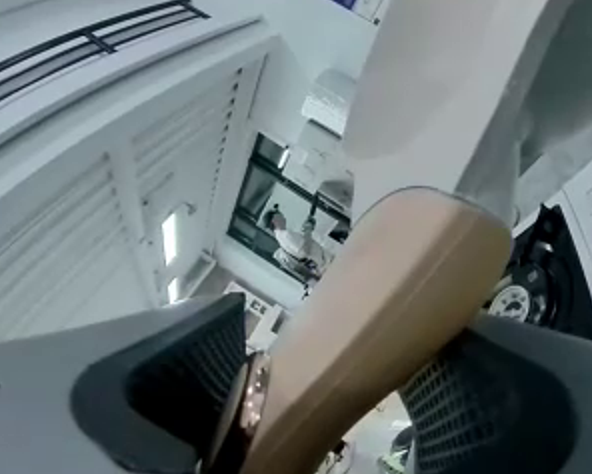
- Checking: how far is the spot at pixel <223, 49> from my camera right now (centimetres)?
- 211.9 centimetres
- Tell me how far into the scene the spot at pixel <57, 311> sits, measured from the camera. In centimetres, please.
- 265.7 centimetres
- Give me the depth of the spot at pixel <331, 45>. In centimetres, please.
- 236.7 centimetres
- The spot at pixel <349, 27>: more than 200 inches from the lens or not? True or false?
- False
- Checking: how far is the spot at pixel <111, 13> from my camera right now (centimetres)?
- 227.9 centimetres
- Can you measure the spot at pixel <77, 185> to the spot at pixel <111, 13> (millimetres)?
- 1929 millimetres
